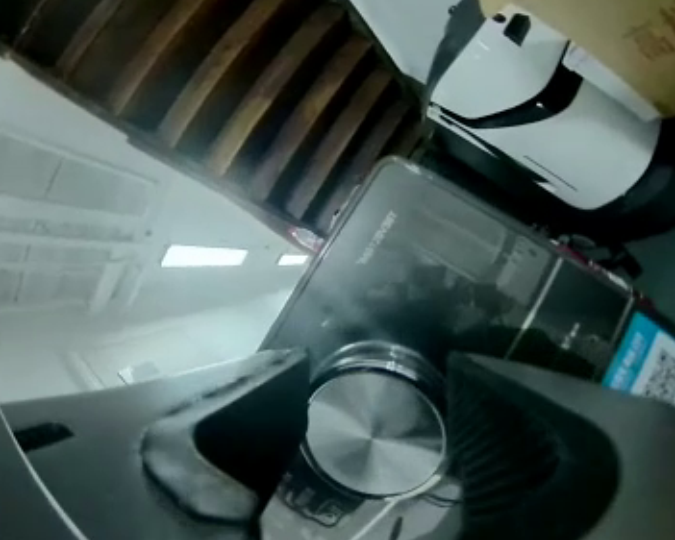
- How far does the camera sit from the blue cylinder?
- I can't answer that: there isn't a blue cylinder in the photo.
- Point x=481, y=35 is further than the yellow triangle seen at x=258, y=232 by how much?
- I'd need a view that shows the yellow triangle, and this one doesn't.
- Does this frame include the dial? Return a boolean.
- True
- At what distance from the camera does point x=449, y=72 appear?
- 0.79 metres, roughly.
